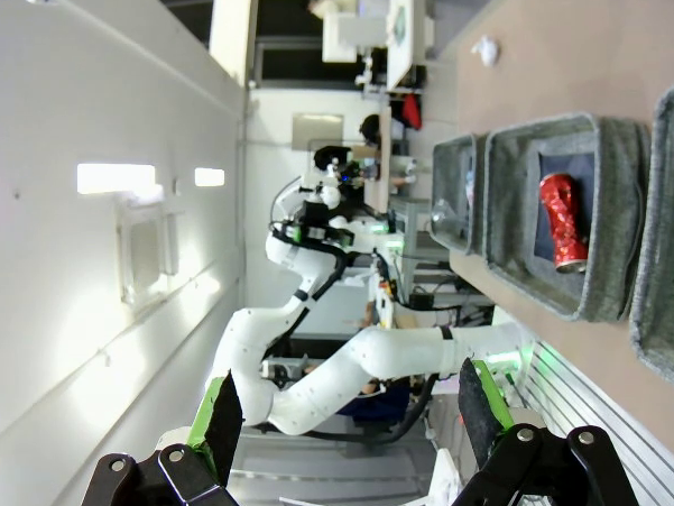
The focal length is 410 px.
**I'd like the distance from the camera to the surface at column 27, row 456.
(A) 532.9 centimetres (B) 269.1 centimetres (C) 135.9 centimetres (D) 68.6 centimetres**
C

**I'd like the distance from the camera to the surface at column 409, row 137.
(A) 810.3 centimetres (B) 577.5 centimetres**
B

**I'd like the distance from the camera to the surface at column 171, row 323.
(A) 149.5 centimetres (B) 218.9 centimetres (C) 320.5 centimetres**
C

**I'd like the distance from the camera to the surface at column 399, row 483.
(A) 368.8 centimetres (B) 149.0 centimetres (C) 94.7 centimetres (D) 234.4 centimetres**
A

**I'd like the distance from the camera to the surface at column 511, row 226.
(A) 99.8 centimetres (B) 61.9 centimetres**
B

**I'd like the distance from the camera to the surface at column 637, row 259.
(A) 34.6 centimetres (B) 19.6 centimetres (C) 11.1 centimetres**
A

